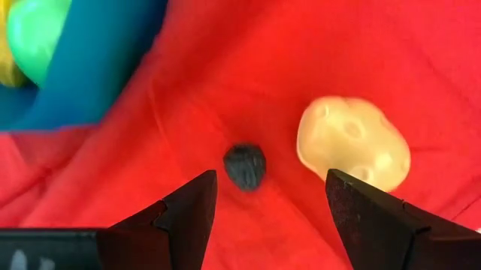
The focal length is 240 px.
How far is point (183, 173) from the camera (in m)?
0.148
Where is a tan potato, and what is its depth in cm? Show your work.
Position in the image: (353, 142)
Edges: (297, 130), (409, 152)
Apparent size = sqrt((409 - 297)**2 + (152 - 130)**2) = 114 px
Physical size ~ 5.4 cm
Distance from the camera = focal length * physical size / apparent size = 240 * 5.4 / 114 = 11.4 cm
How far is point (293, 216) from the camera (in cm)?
14.5
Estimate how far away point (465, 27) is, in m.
0.139
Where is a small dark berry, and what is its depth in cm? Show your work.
Position in the image: (246, 165)
Edges: (236, 145), (257, 187)
Apparent size = sqrt((257 - 236)**2 + (187 - 145)**2) = 47 px
Physical size ~ 2.8 cm
Distance from the camera = focal length * physical size / apparent size = 240 * 2.8 / 47 = 14.3 cm
